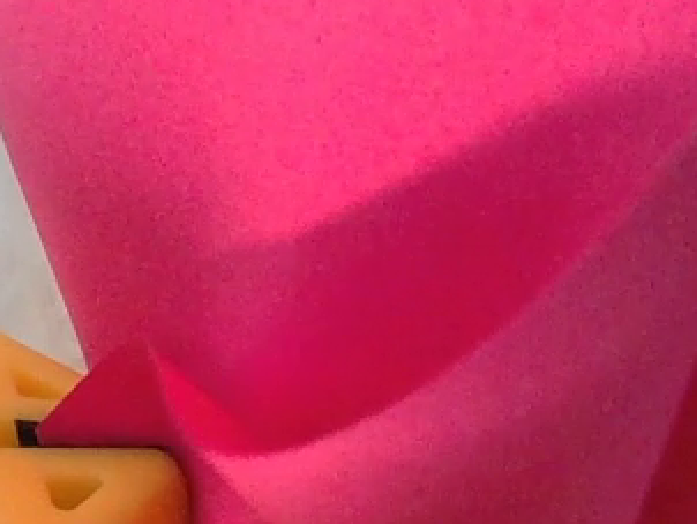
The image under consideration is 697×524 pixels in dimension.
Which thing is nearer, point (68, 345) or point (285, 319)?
point (285, 319)

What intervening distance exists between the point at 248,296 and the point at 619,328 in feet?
0.115

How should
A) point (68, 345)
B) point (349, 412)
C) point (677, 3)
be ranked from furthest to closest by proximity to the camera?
1. point (68, 345)
2. point (349, 412)
3. point (677, 3)

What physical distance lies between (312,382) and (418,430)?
12mm

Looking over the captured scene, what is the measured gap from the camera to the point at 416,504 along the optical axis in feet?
0.231

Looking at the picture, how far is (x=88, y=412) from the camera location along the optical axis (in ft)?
0.288

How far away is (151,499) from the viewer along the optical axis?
8.3 cm

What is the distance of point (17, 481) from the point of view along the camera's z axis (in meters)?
0.077

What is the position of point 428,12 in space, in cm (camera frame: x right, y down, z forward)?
(0.5, -1.6, 6.3)

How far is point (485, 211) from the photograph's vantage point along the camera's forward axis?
0.062 m

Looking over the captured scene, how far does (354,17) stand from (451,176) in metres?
0.014

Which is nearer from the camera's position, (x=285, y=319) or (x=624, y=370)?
(x=624, y=370)

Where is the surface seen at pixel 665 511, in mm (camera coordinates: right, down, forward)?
(20, 16, 57)

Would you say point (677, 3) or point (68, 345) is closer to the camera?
point (677, 3)

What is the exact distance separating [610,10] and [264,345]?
4.0 centimetres

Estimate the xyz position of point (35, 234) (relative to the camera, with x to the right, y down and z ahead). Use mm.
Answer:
(-37, -3, 107)

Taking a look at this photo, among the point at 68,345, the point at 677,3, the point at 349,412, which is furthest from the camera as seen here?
the point at 68,345

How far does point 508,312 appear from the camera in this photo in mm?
62

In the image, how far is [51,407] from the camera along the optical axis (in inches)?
3.51

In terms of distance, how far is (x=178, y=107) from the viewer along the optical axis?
83 millimetres

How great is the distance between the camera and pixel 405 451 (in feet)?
0.231

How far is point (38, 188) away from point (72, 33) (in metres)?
0.020

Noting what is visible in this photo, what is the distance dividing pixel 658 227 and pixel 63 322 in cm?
7.5
